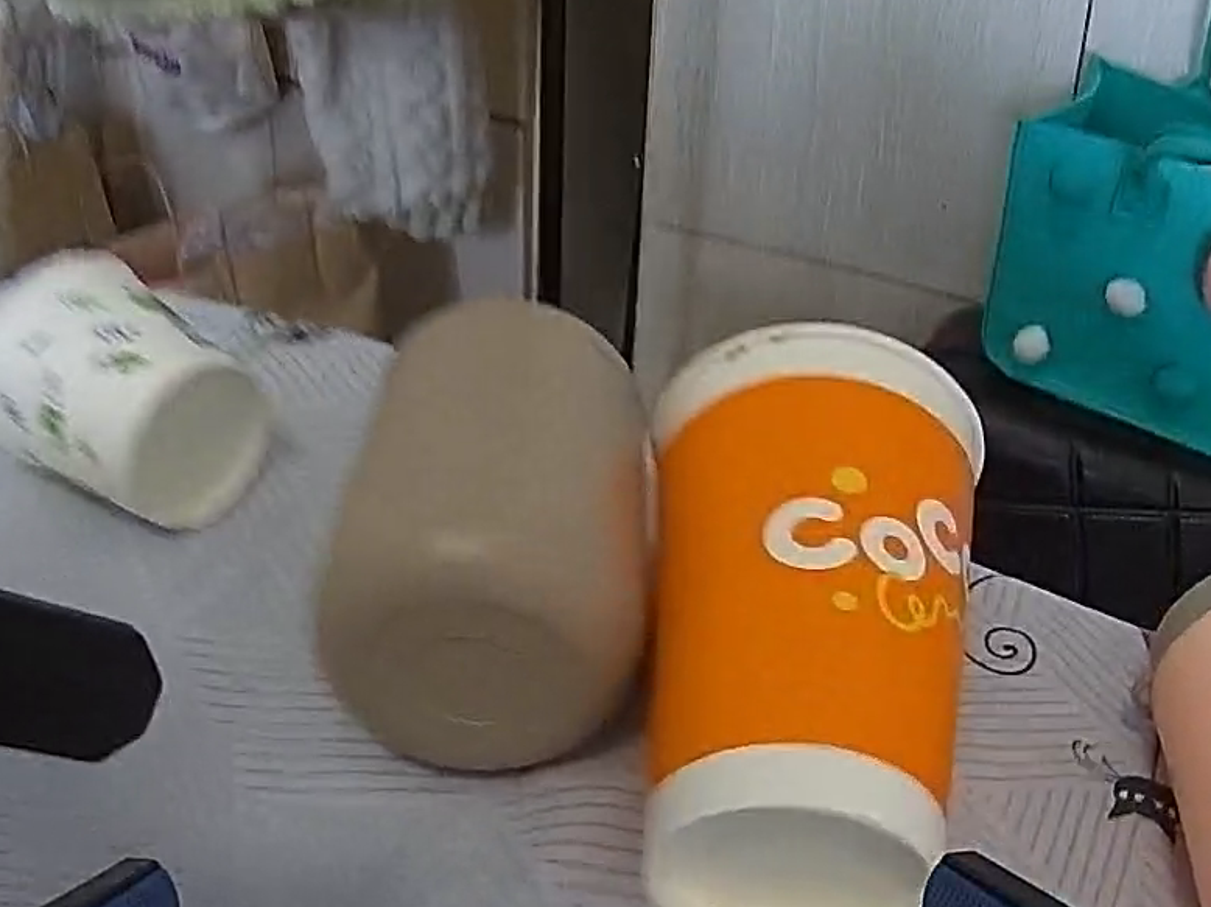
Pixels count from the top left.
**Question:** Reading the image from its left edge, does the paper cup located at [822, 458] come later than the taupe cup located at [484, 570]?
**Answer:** yes

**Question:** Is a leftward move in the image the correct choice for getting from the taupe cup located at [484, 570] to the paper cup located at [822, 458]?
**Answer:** no

